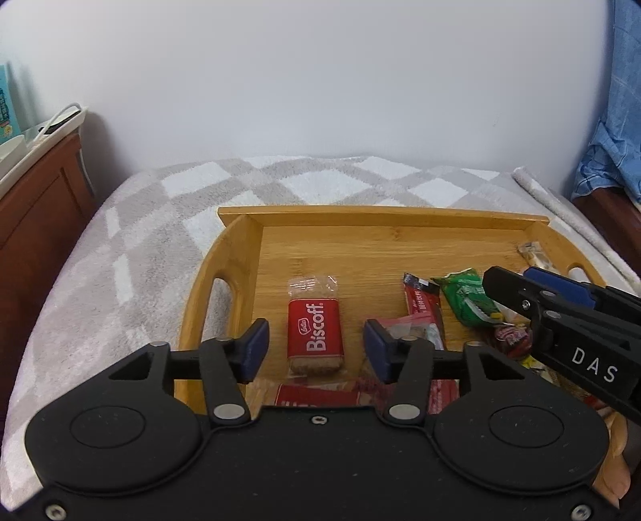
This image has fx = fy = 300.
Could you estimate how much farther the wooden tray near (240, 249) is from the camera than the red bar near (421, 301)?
Close to 33 mm.

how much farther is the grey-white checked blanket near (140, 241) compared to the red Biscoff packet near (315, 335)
I'd say 94 mm.

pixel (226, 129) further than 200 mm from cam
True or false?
true

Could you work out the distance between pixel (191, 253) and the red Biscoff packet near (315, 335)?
That's roughly 151 mm.

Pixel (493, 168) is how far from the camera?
481 mm, roughly.

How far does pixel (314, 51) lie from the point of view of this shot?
Roughly 345 mm.

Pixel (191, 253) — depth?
That's 267 mm.

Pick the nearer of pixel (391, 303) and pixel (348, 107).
pixel (391, 303)

